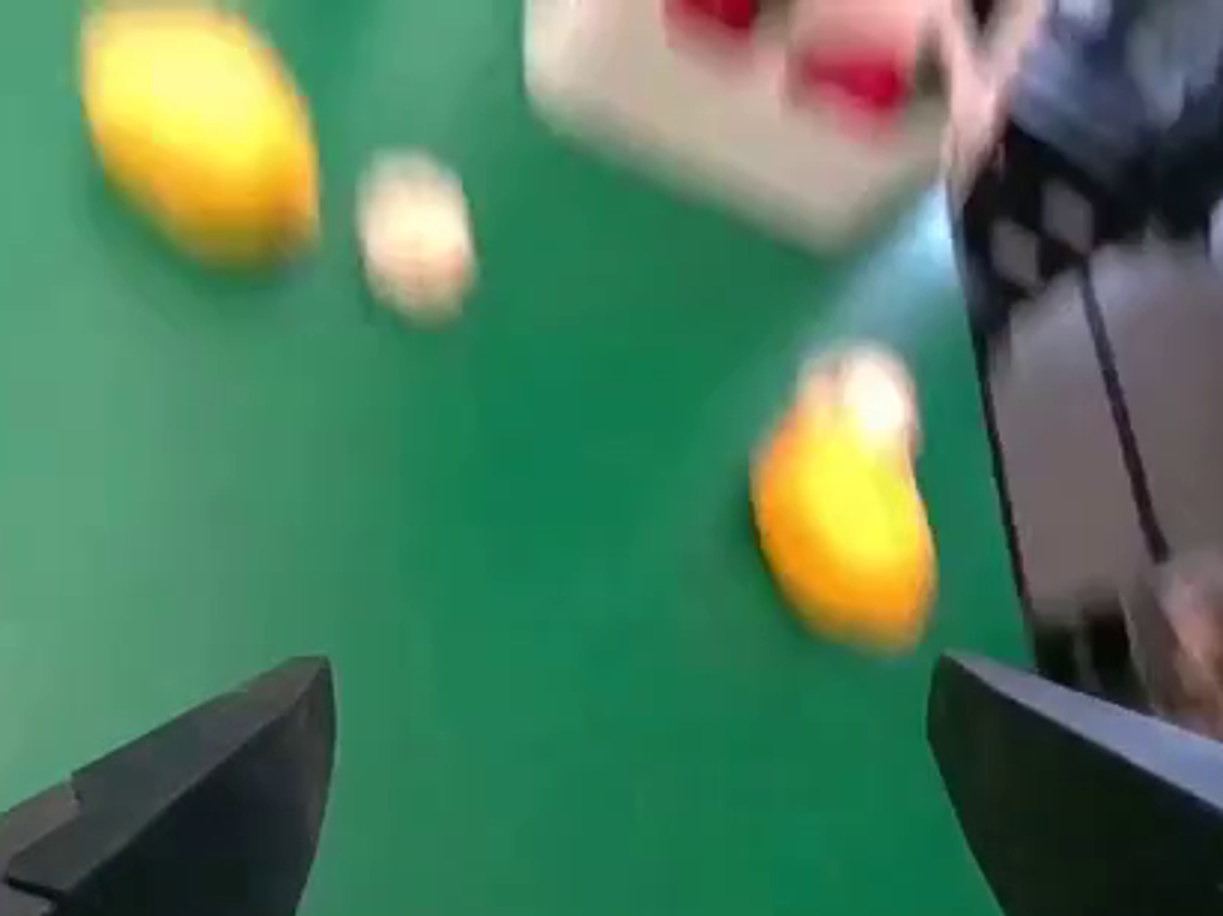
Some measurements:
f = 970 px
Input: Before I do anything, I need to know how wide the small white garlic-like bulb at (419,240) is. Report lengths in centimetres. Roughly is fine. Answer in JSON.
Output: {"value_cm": 4}
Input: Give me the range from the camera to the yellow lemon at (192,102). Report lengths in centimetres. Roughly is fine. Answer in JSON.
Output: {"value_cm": 26}
